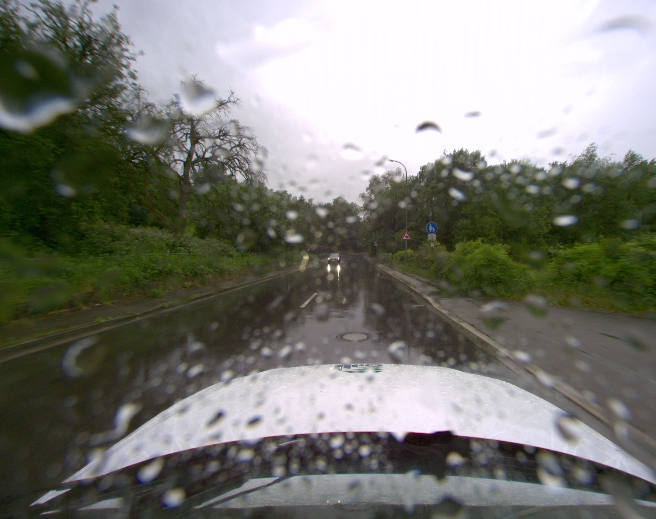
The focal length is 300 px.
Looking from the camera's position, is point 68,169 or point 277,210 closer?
point 68,169

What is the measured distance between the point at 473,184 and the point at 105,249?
115ft

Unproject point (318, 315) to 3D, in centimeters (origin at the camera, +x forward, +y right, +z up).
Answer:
(744, -21, -135)

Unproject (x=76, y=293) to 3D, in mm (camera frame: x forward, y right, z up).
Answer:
(8189, -6335, -836)

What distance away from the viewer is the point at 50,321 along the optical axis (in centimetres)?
718

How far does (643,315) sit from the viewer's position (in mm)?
6275

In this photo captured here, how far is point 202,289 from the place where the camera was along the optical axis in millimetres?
12878

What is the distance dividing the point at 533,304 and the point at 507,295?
97cm

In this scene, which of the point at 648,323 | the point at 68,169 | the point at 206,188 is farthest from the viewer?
the point at 206,188

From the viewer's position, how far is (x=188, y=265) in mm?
13246

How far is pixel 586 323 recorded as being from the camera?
17.3 feet

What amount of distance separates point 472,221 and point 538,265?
80.1 feet

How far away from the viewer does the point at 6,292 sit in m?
6.87

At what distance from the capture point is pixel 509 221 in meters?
28.3

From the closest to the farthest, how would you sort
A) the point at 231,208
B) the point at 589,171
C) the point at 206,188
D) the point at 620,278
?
the point at 620,278, the point at 206,188, the point at 231,208, the point at 589,171

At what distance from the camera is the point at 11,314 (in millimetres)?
6657

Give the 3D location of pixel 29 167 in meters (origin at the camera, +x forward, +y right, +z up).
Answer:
(10.37, -9.49, 2.93)

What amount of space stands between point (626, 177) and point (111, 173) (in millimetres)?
47626

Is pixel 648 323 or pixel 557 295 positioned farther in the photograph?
pixel 557 295

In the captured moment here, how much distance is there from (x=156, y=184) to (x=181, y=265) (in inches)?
130

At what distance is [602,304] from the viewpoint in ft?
22.7

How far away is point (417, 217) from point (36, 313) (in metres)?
35.5

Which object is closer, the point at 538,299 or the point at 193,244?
the point at 538,299
